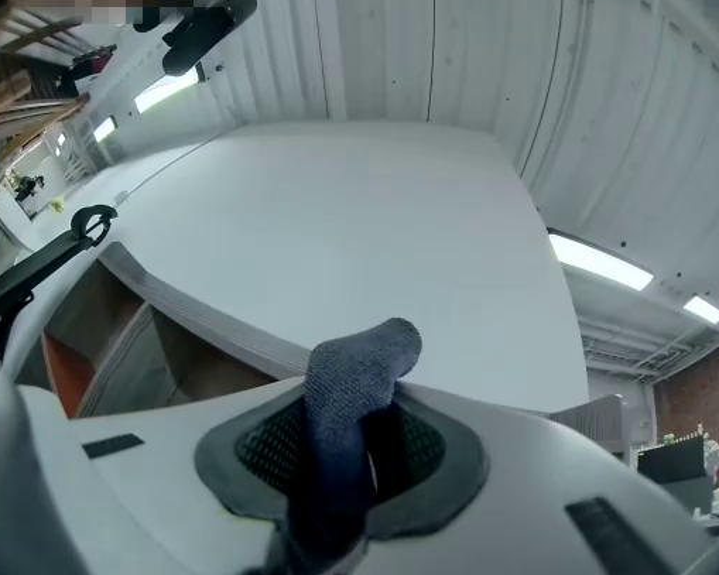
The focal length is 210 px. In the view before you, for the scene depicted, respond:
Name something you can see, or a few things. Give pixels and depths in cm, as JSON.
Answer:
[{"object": "cloth", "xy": [351, 393], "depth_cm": 7.4}]

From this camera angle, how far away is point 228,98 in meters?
1.149

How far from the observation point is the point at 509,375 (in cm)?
27.0

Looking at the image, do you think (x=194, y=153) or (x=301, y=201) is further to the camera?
(x=194, y=153)

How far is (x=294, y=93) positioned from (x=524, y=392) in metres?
1.797

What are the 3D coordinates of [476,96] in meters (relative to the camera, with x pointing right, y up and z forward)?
(0.644, 1.002, 0.814)

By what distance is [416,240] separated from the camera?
43.8 cm

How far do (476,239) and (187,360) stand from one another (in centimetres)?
61.2

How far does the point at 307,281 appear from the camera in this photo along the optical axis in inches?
14.89

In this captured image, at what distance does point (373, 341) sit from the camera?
0.092 metres

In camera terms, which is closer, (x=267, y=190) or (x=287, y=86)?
(x=267, y=190)

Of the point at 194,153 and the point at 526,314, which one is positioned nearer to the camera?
the point at 526,314

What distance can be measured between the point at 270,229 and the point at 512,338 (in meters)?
0.539

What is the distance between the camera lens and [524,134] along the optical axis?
90.4 centimetres

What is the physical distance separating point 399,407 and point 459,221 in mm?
507

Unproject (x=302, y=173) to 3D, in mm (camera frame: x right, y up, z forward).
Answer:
(-191, 390, 653)

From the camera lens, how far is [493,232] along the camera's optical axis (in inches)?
17.99

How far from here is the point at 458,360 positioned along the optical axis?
288mm
